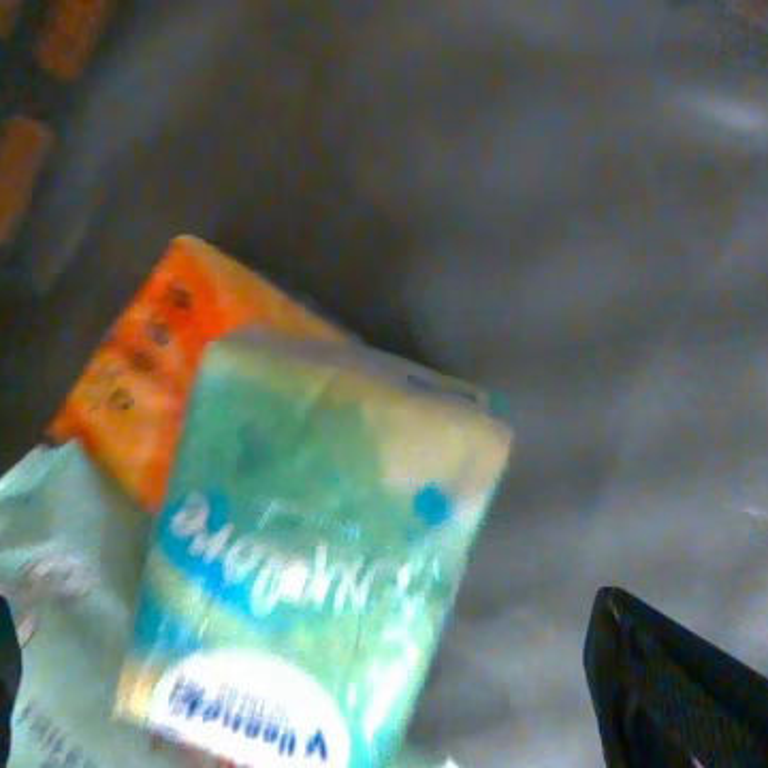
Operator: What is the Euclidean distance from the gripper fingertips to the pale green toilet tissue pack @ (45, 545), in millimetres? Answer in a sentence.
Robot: The gap from the gripper tips to the pale green toilet tissue pack @ (45, 545) is around 67 mm.
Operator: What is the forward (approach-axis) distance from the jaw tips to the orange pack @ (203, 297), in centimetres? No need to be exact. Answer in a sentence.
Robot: Only counting the approach direction, the orange pack @ (203, 297) is forward of the fingertip plane by 6 cm.
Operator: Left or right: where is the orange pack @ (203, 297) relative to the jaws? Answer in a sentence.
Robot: Relative to my fingers, the orange pack @ (203, 297) is on my left.
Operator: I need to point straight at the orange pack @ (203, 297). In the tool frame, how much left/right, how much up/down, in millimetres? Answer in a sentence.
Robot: Aligning the claw with the orange pack @ (203, 297) in the end effector's frame takes 19 mm to the left and 29 mm up.
